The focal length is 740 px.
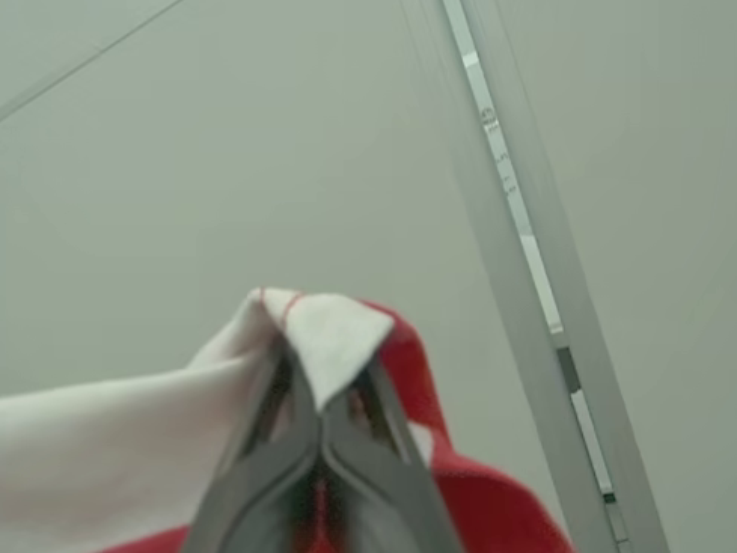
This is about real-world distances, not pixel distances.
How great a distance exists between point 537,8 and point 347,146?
0.652 feet

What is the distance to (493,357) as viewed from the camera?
26.07 inches

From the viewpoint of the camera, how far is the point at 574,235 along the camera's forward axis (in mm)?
637

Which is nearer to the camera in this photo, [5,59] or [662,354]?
[662,354]

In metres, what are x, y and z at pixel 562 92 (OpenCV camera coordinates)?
(0.156, -0.149, 0.624)

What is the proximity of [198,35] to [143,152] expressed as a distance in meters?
0.139

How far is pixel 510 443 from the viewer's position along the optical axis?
26.34 inches

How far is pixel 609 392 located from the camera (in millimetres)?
639

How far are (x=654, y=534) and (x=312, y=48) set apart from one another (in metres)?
0.521

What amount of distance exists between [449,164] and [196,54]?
0.968ft

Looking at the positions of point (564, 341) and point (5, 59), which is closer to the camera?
point (564, 341)

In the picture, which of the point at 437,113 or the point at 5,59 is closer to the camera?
the point at 437,113

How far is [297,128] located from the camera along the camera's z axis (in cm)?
71.3

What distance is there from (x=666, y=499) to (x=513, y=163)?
0.305m

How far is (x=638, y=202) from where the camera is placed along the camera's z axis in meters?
0.613

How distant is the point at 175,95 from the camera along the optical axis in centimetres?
76.7

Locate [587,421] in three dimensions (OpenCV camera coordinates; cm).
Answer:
(18.4, 12.4, 65.1)

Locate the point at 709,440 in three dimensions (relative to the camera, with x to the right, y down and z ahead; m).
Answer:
(0.268, 0.131, 0.615)

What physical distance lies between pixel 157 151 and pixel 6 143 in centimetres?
23.7

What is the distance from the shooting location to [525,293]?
64.4 centimetres

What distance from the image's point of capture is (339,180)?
0.701 m
